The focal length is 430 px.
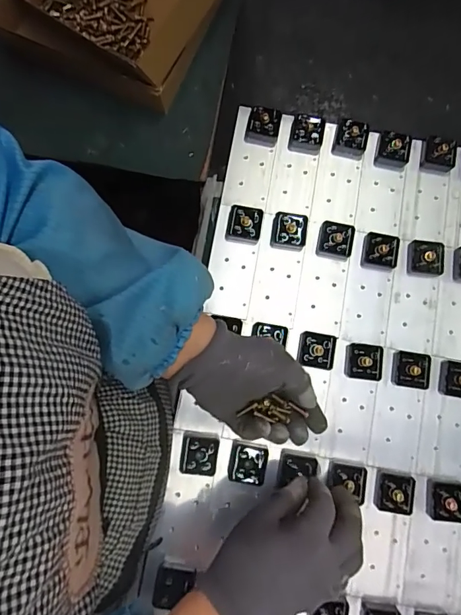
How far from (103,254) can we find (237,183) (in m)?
0.217

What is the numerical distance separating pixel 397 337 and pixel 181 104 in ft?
1.204

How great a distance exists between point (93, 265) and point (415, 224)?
1.153ft

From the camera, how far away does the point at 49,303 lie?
0.778 feet

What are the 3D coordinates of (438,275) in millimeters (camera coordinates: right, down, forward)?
(225, -36, 454)

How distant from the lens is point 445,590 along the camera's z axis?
1.430 ft

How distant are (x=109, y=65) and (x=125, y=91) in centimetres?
3.1

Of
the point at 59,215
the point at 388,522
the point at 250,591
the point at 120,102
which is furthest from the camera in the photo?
the point at 120,102

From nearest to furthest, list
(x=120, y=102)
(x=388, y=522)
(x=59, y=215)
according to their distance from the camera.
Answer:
(x=59, y=215), (x=388, y=522), (x=120, y=102)

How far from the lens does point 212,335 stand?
35.0 cm

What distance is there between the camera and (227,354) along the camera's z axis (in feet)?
1.138

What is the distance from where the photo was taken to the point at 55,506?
0.720 ft

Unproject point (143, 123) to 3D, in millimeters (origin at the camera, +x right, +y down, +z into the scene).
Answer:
(-102, -220, 503)

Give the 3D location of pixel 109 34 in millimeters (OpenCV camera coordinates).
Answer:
(-137, -313, 478)

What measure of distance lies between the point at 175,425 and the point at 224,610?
0.532 feet

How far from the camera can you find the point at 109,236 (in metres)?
0.325

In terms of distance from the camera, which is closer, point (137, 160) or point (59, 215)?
point (59, 215)

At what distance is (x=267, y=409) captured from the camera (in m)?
0.407

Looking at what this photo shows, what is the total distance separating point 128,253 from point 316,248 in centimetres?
22.2

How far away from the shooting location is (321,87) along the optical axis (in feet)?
1.675

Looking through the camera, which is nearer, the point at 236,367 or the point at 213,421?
the point at 236,367

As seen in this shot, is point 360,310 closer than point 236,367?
No

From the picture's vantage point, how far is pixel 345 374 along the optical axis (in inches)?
17.96
